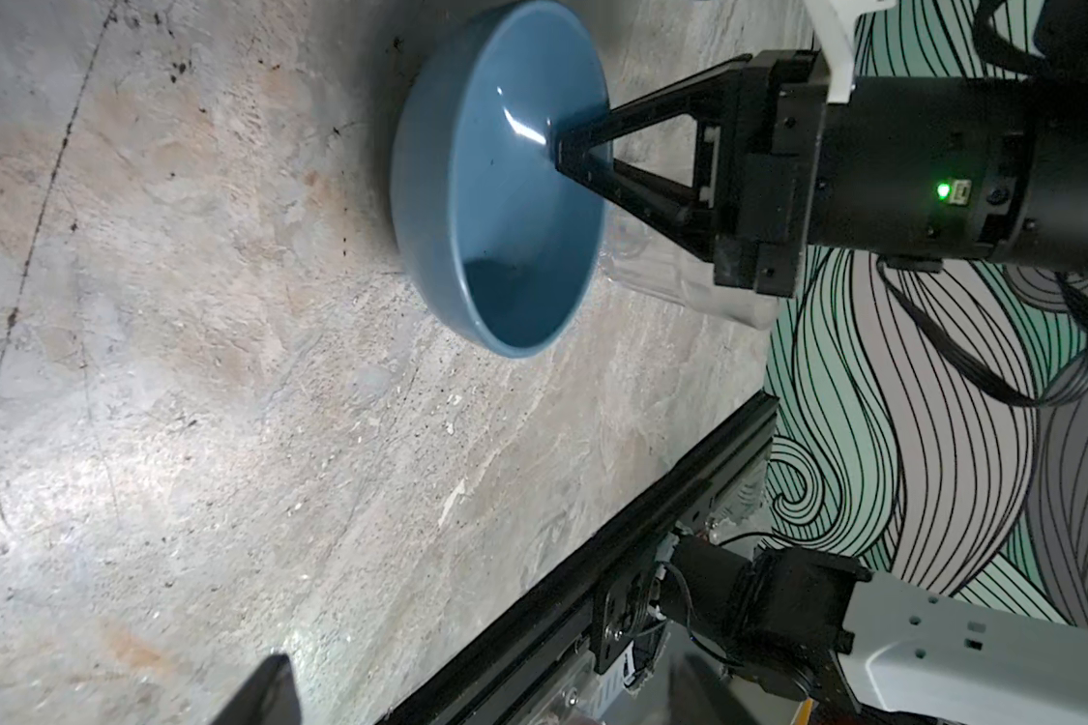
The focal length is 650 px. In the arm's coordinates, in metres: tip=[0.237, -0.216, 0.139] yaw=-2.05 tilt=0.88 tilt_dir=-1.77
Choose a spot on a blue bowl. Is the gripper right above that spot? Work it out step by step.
Blue bowl: at (493, 224)
Going straight down, the gripper lands at: (102, 429)
Offset right in the image ≈ 0.149 m
Offset up in the image ≈ 0.039 m
Image right, in the arm's axes = (cos(yaw), sin(yaw)) = (cos(-2.05), sin(-2.05)) = (-0.461, -0.887)
Image up, in the arm's axes = (-sin(yaw), cos(yaw)) = (0.887, -0.461)
Move = offset right × image right + offset up × image up = 0.149 × (-0.461, -0.887) + 0.039 × (0.887, -0.461) = (-0.034, -0.150) m
Goal = tip + move = (0.237, -0.216) + (-0.034, -0.150) = (0.203, -0.366) m
Distance to move = √((-0.034)² + (-0.150)²) = 0.154 m
Lined up (within 0.02 m)? 0.154 ≥ 0.02, so no
